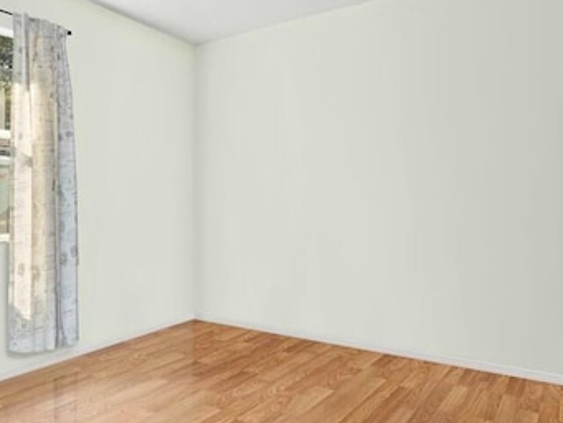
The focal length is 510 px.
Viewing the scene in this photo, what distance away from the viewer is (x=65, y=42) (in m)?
3.64

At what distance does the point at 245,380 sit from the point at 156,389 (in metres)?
0.56

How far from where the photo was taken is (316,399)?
295cm

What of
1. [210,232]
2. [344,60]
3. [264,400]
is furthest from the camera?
[210,232]

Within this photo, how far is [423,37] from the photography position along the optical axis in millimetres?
3636

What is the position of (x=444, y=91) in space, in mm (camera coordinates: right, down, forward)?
(1157, -845, 3540)

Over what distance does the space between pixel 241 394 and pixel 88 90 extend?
2.53m

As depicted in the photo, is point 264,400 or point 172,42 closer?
point 264,400

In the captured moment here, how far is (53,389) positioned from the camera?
10.4 ft

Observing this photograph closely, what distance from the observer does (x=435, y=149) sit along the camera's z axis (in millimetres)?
3599

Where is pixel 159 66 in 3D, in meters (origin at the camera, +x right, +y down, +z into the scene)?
(-1.09, -1.29, 4.57)

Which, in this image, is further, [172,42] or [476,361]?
[172,42]

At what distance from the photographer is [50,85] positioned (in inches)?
139

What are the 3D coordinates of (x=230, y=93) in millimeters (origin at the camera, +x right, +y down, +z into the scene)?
(-470, -1098, 4720)

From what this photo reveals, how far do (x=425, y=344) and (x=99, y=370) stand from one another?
230 centimetres

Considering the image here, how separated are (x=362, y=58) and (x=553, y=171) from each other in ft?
5.37

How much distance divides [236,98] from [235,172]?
684 millimetres

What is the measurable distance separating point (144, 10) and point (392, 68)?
2033 millimetres

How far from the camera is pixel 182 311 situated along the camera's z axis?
15.8 ft

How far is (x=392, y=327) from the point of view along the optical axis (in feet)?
12.5

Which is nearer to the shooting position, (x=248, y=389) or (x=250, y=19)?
(x=248, y=389)

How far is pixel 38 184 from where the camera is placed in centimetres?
347

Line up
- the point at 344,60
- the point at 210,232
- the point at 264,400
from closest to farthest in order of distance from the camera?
the point at 264,400, the point at 344,60, the point at 210,232
